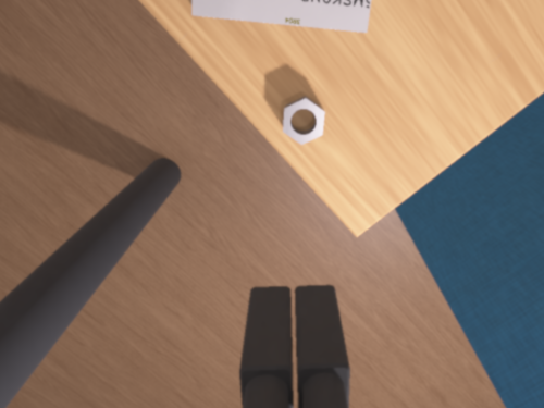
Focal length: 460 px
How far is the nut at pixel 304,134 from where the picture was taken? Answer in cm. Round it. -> The depth is 38 centimeters.
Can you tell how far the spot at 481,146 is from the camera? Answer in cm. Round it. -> Close to 104 centimeters.
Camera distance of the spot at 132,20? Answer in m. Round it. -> It's 1.18 meters away.
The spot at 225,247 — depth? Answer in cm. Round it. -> 138 centimeters or so.
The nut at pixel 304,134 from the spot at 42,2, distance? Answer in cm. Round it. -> Around 108 centimeters, point to point.
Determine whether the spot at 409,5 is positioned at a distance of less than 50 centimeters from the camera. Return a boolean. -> True
